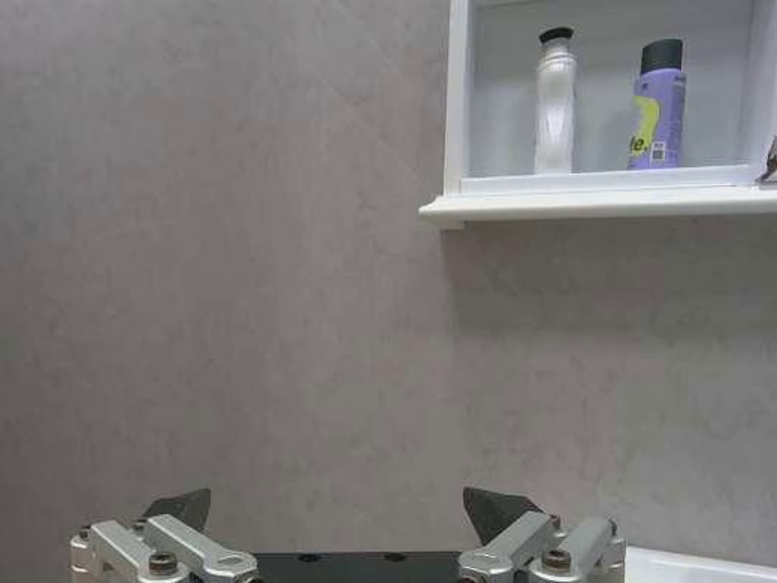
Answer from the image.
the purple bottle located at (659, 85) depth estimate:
54.4cm
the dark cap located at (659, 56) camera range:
54.6cm
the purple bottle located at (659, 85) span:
11.9cm
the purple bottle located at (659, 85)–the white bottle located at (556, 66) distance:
9.6cm
